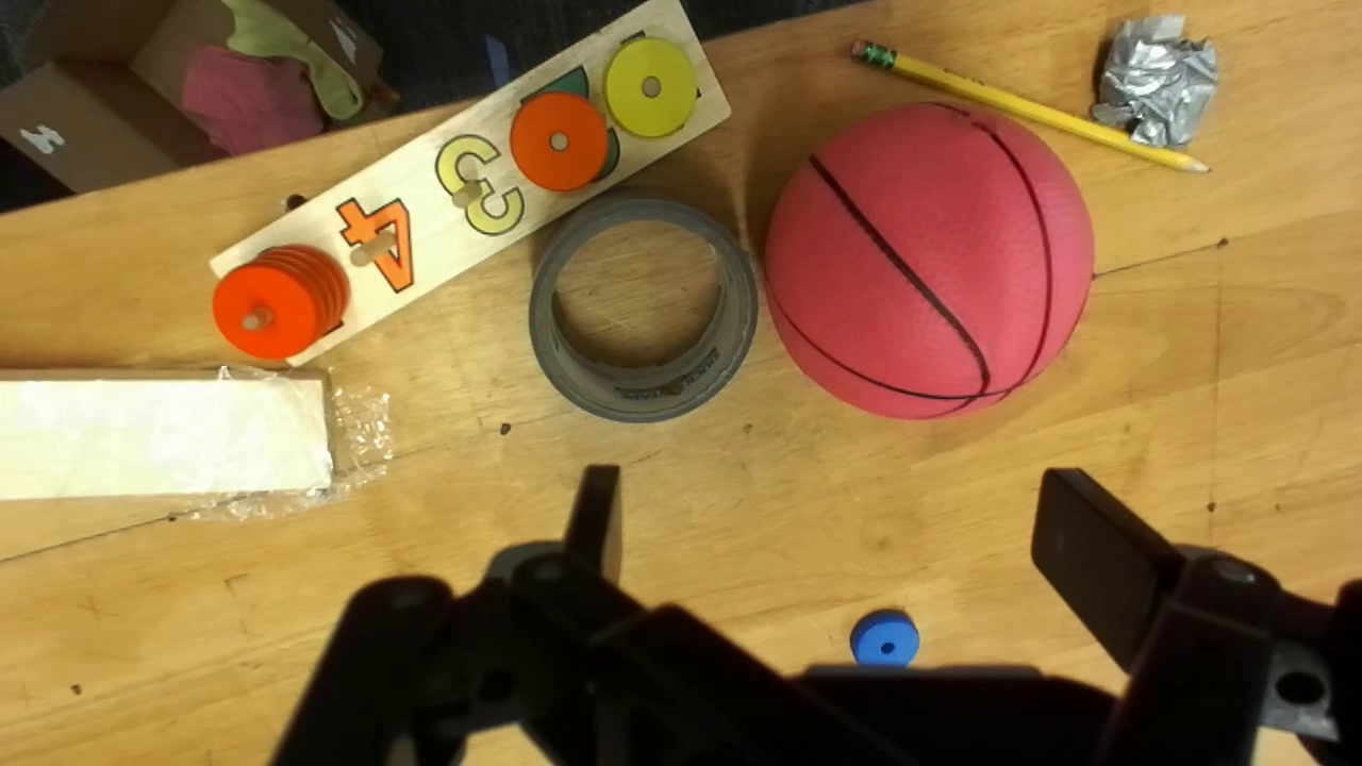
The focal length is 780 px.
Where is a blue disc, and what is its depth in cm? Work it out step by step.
Location: (886, 638)
Edges: (850, 637), (919, 637)
Size in the image = 919 - 850 = 69 px
Real size ≈ 3.9 cm
Depth = focal length * real size / size in the image = 780 * 3.9 / 69 = 44.1 cm
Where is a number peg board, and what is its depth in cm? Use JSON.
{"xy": [431, 250], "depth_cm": 32.8}
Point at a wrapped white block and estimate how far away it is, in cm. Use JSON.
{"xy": [161, 436], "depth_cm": 33.3}
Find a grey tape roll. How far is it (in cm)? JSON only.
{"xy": [681, 384], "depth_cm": 33.9}
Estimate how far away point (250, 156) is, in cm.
31.5
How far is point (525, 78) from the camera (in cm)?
30.8
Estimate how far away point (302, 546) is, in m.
0.38
